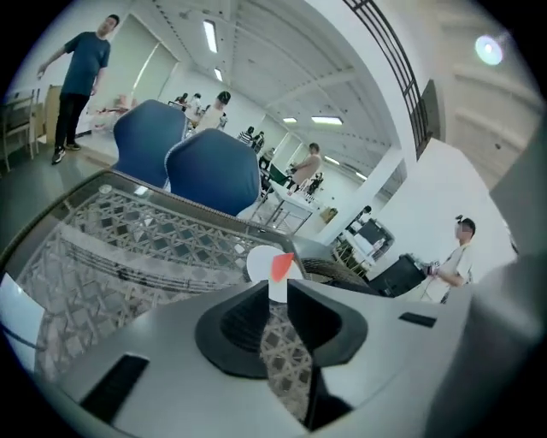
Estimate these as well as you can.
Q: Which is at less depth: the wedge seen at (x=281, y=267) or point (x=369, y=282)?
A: the wedge seen at (x=281, y=267)
